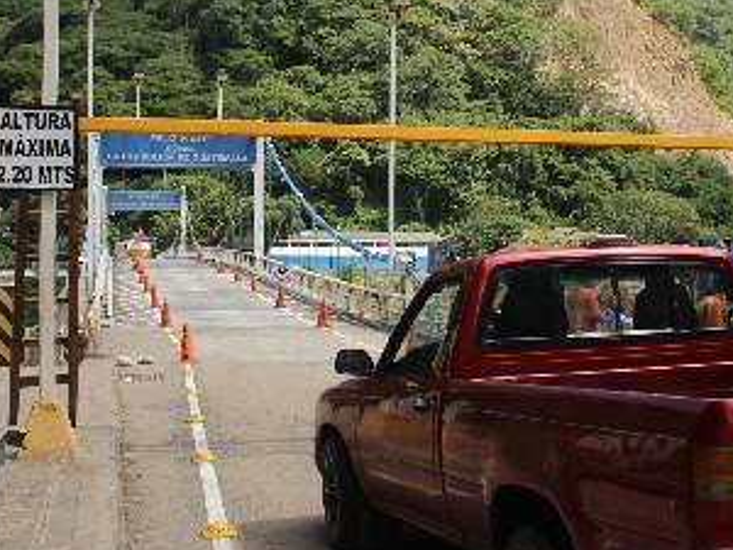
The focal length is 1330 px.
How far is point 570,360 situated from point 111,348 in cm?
1951

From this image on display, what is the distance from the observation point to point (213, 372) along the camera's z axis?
20174 millimetres

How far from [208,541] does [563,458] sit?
12.9ft

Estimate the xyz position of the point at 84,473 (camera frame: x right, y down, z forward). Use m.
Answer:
(-2.05, 1.44, 9.83)

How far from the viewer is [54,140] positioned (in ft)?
33.4

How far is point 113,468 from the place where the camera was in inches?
400

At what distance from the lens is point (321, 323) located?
3137 centimetres

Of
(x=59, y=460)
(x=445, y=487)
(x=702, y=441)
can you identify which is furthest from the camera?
(x=59, y=460)

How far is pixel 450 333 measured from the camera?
19.5 ft

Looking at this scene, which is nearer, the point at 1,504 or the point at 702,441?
the point at 702,441

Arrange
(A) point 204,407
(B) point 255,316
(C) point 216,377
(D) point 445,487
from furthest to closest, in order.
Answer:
(B) point 255,316 > (C) point 216,377 > (A) point 204,407 > (D) point 445,487

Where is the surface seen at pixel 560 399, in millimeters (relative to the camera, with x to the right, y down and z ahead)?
(664, 426, 4529)

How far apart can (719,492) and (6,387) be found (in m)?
13.1

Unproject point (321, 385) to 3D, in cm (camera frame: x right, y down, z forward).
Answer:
(-61, 148, 1807)

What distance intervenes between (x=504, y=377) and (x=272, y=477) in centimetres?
477

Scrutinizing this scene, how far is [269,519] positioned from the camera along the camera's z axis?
8631 millimetres

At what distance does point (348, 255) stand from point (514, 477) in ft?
232

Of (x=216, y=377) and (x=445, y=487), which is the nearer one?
(x=445, y=487)

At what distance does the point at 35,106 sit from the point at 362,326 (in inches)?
892

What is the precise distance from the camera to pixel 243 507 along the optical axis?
29.7 ft

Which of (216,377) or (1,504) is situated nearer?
(1,504)

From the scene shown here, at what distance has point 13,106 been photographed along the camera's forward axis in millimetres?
10120

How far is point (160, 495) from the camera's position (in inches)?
378
